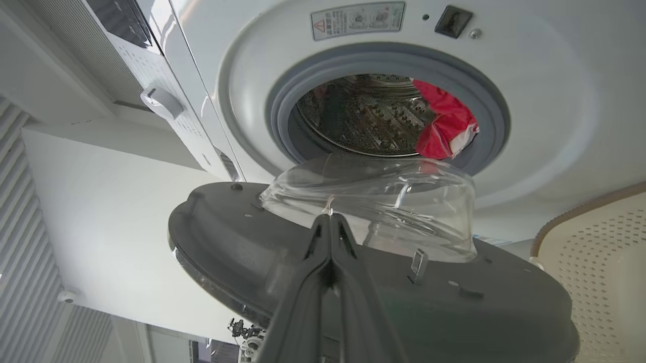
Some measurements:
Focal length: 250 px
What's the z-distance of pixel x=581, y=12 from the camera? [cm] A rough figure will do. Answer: Approximately 15 cm.
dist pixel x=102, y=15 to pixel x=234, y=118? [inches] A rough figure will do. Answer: Approximately 7 in.
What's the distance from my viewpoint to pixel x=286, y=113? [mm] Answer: Approximately 337 mm.
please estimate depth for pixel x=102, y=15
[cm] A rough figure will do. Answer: Approximately 23 cm.
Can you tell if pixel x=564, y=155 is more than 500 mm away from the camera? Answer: No.
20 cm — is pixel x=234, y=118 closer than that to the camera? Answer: No.
